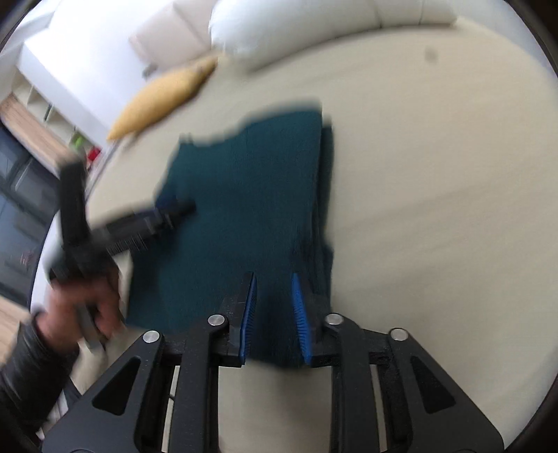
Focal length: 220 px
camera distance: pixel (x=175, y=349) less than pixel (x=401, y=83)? yes
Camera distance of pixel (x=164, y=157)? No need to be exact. Around 41 centimetres.
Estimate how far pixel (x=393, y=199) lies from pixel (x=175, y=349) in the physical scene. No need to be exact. Around 17 centimetres.
